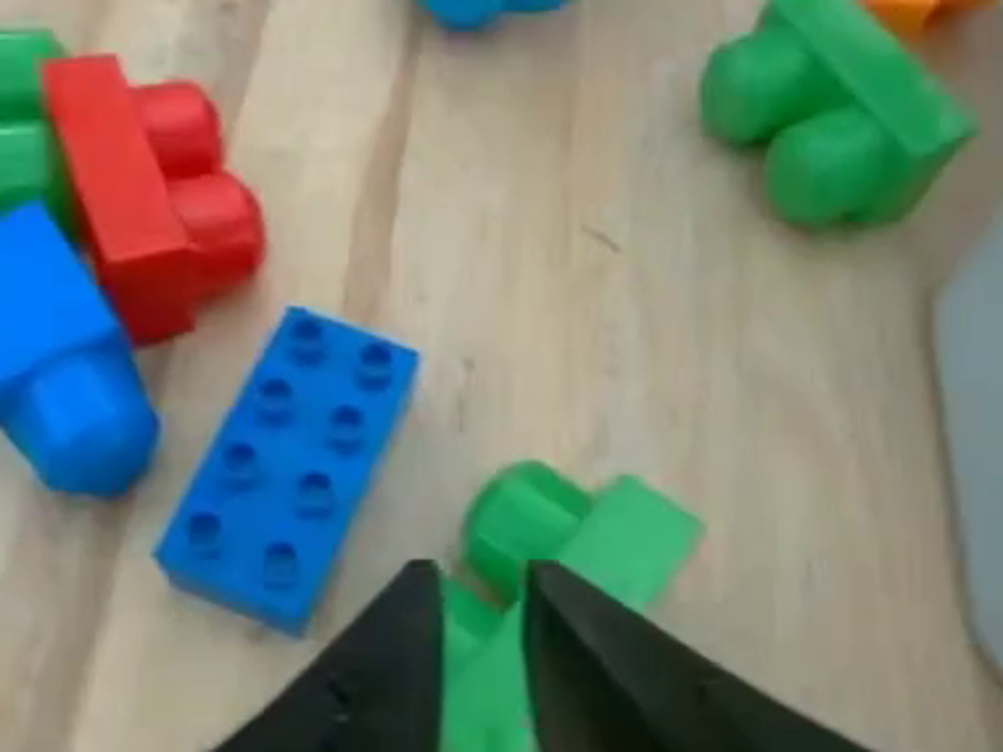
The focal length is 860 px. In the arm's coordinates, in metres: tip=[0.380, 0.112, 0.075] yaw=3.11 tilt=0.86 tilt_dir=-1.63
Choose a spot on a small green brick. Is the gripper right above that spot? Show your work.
Small green brick: pixel (563, 536)
Where the gripper would land: (438, 712)
Error right in the image ~ 0.021 m
Error up in the image ~ 0.026 m
Image right, in the arm's axes = (cos(yaw), sin(yaw)) = (cos(3.11), sin(3.11)) = (-1.000, 0.032)
Image up, in the arm's axes = (-sin(yaw), cos(yaw)) = (-0.032, -1.000)
Move = error right * image right + error up * image up = 0.021 * (-1.000, 0.032) + 0.026 * (-0.032, -1.000) = (-0.022, -0.025) m
Target = tip + move = (0.380, 0.112) + (-0.022, -0.025) = (0.358, 0.087) m
Distance to move = sqrt((-0.022)**2 + (-0.025)**2) = 0.033 m
Lined up (within 0.02 m)? 0.033 >= 0.02, so no
